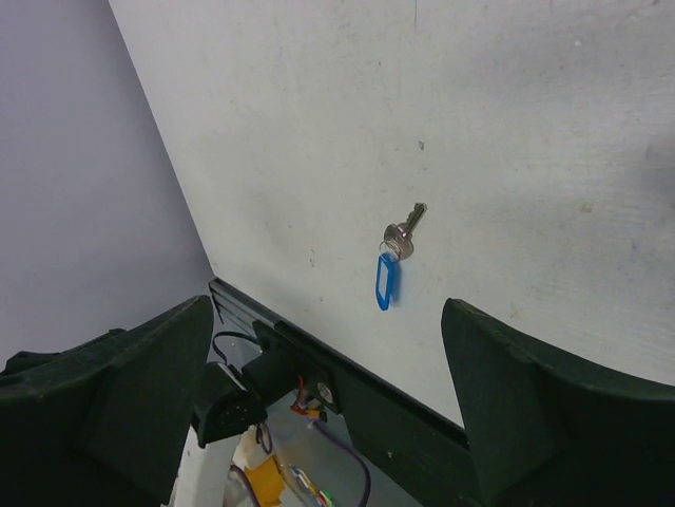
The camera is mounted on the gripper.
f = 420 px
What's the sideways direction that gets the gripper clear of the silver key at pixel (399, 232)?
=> left
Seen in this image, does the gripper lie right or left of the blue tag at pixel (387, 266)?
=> left
